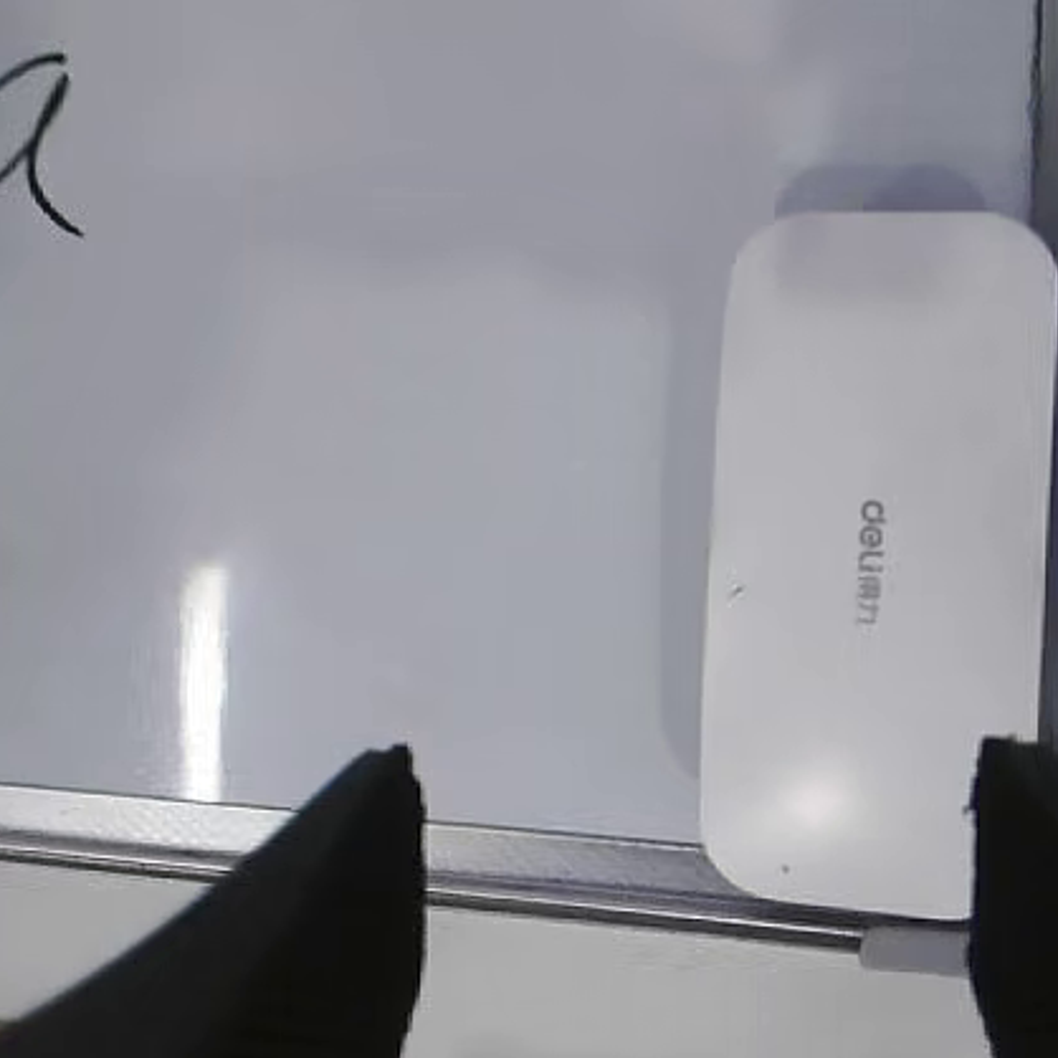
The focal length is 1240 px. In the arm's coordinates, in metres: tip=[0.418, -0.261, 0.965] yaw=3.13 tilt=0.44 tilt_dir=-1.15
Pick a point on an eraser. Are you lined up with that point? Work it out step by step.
Eraser: at (879, 570)
Where the gripper would land: (795, 678)
Gap right in the image: about 0.015 m
Gap up in the image: about 0.020 m
Image right, in the arm's axes = (cos(yaw), sin(yaw)) = (cos(3.13), sin(3.13)) = (-1.000, 0.012)
Image up, in the arm's axes = (-sin(yaw), cos(yaw)) = (-0.012, -1.000)
Move = gap right * image right + gap up * image up = 0.015 * (-1.000, 0.012) + 0.020 * (-0.012, -1.000) = (-0.015, -0.020) m
Goal = tip + move = (0.418, -0.261) + (-0.015, -0.020) = (0.403, -0.281) m
Length of the move = sqrt((-0.015)^2 + (-0.020)^2) = 0.025 m
Lined up (within 0.02 m)? 0.025 >= 0.02, so no
